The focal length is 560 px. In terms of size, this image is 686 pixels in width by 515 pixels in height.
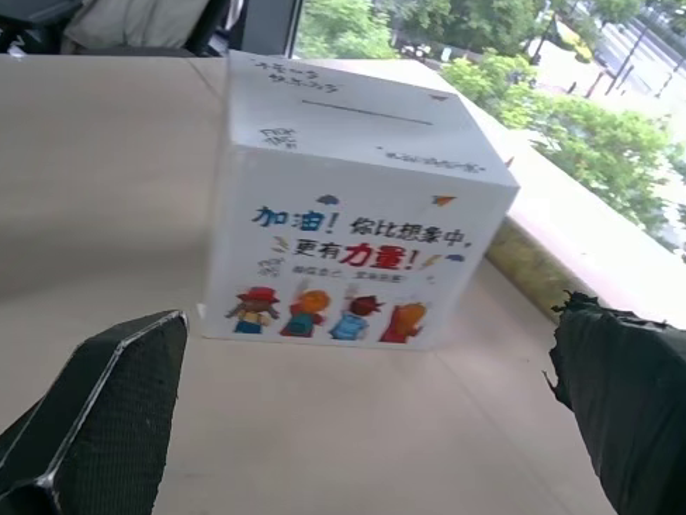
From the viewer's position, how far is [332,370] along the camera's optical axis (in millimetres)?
384

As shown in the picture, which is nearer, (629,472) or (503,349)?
(629,472)

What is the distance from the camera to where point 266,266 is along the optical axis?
0.352 meters

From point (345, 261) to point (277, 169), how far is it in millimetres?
80

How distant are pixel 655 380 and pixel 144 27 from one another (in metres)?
1.089

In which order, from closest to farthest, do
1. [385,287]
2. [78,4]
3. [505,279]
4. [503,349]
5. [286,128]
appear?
[286,128] < [385,287] < [503,349] < [505,279] < [78,4]

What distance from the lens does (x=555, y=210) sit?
63.5 cm

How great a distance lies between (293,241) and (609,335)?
269 millimetres

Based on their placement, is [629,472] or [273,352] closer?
[629,472]

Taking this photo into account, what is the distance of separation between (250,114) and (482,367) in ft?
0.838

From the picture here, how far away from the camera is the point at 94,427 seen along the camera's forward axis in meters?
0.065

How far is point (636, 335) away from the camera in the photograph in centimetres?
8.2

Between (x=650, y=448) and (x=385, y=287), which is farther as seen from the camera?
(x=385, y=287)

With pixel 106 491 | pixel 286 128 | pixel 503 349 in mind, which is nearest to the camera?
pixel 106 491

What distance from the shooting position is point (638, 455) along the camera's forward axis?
7.7 centimetres

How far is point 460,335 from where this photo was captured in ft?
1.469

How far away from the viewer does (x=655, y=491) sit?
7.4cm

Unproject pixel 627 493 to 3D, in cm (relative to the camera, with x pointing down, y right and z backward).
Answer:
(3.4, 4.1, -7.9)

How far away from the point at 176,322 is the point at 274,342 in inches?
11.69

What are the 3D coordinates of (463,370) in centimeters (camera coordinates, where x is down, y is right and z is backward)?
(8.6, 9.2, -41.9)

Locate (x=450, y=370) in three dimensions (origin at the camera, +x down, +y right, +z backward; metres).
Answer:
(0.085, 0.081, -0.416)

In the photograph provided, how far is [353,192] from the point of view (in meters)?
0.332

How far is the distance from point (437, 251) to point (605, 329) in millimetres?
281
